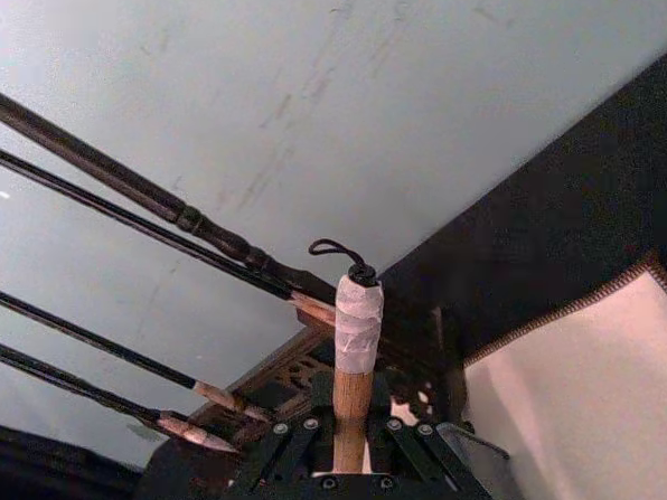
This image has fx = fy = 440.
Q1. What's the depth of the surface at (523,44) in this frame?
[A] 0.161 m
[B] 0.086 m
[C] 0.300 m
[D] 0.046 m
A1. [C]

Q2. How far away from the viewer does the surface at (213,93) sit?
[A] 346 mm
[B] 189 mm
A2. [A]

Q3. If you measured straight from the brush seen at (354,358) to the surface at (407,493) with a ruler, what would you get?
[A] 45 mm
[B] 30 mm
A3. [A]

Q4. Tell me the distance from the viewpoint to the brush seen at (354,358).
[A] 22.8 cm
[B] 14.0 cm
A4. [B]

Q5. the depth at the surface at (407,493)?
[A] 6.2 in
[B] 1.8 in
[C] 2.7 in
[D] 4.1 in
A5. [D]

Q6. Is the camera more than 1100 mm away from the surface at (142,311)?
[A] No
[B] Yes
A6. [A]

